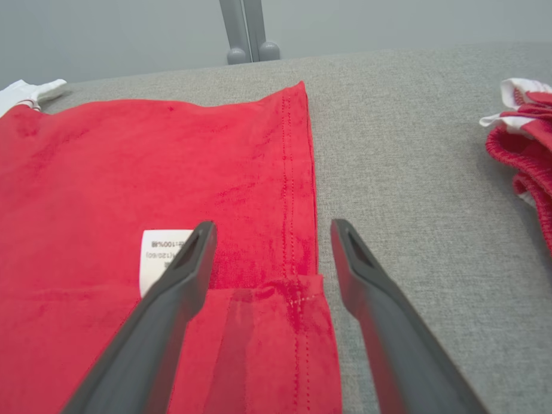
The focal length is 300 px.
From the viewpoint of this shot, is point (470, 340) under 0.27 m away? yes
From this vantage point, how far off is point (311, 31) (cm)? The z-distance from the camera to point (311, 31) is 53.3 cm.
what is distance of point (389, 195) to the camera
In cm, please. The distance between the lens and point (389, 195) is 17.7 cm.
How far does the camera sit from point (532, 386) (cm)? From the viewpoint of this photo, point (532, 386) is 12.1 cm away.
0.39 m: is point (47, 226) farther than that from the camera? no
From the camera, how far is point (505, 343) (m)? The depth of point (505, 343) is 0.130 m.
